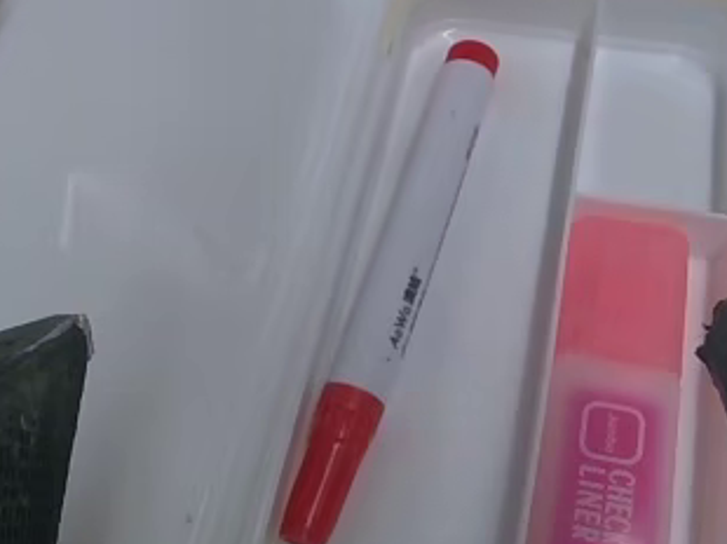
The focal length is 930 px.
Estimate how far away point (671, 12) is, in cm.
24.4
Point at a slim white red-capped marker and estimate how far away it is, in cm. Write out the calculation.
Position in the image: (355, 399)
Endpoints: (365, 285), (420, 305)
Size in pixels = sqrt((420 - 365)^2 + (305 - 285)^2) = 59 px
Actual size: about 1.3 cm
Depth = focal length * actual size / size in pixels = 930 * 1.3 / 59 = 20.5 cm
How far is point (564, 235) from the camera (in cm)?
20.4
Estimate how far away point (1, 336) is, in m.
0.089
